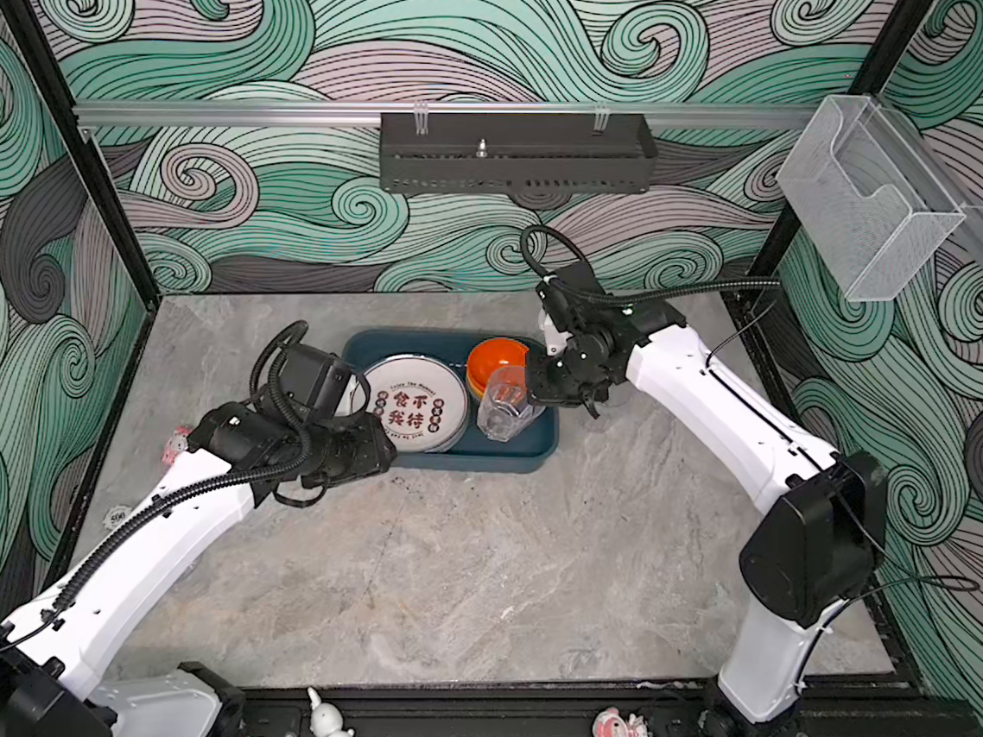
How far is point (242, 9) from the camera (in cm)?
88.7
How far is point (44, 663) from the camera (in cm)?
39.6
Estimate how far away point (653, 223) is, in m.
1.170
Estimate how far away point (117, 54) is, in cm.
92.6
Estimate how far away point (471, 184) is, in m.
1.070
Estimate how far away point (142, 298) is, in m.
1.253
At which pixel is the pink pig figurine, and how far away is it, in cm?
(618, 736), 72.2 cm
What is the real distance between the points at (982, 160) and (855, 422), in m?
0.413
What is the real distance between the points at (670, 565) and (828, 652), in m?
0.211
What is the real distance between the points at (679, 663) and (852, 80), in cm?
88.9
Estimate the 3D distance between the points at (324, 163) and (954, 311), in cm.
93.9
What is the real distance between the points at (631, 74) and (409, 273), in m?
0.526
